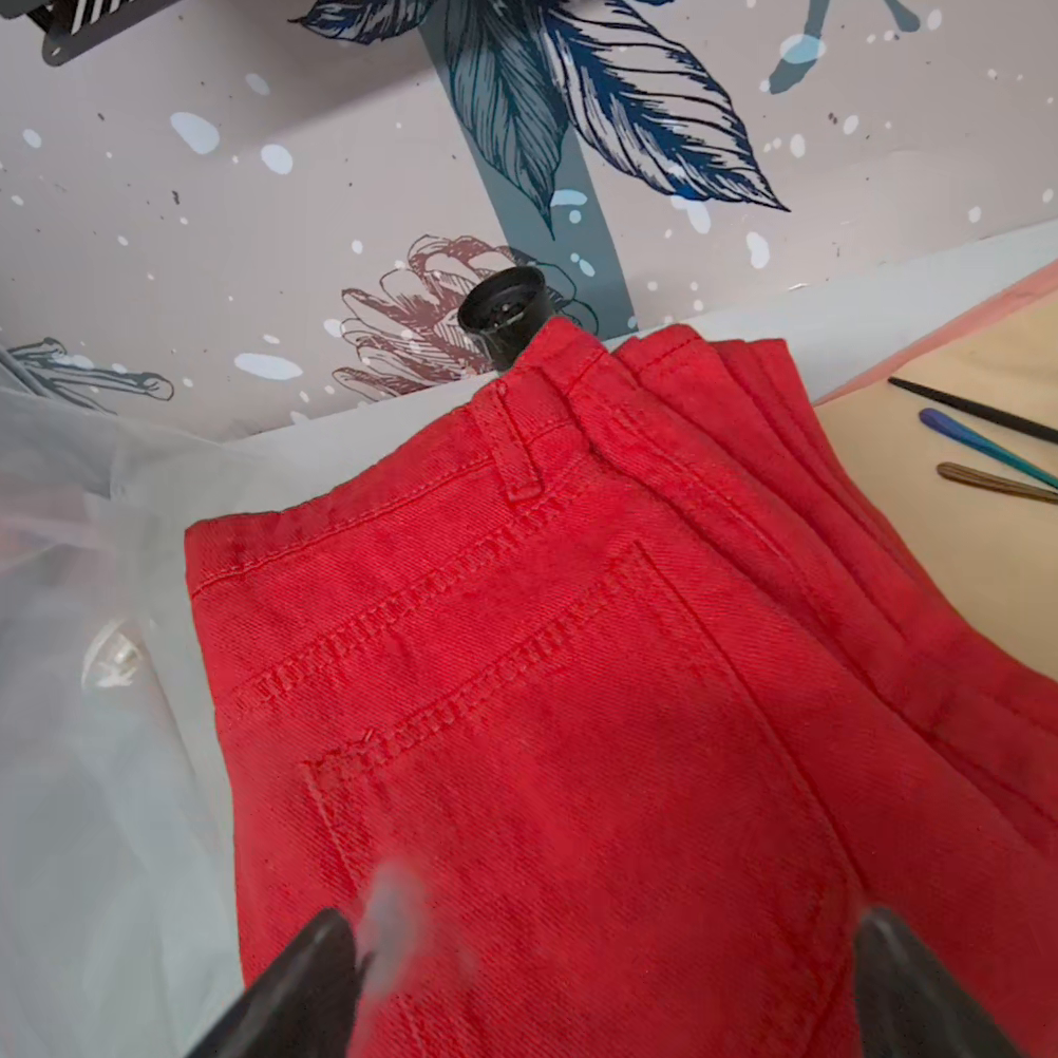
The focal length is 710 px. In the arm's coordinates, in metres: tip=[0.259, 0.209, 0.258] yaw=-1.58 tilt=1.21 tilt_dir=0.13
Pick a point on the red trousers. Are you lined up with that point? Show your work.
Red trousers: at (562, 732)
Spot straight below the gripper: (719, 1043)
Error right in the picture: about -0.039 m
Error up in the picture: about 0.074 m
Picture right, in the arm's axes = (cos(yaw), sin(yaw)) = (cos(-1.58), sin(-1.58)) = (-0.009, -1.000)
Picture up, in the arm's axes = (-sin(yaw), cos(yaw)) = (1.000, -0.009)
Move = error right * picture right + error up * picture up = -0.039 * (-0.009, -1.000) + 0.074 * (1.000, -0.009) = (0.074, 0.038) m
Goal = tip + move = (0.259, 0.209) + (0.074, 0.038) = (0.333, 0.247) m
Distance to move = sqrt(0.074^2 + 0.038^2) = 0.083 m
Lined up (within 0.02 m)? 0.083 >= 0.02, so no
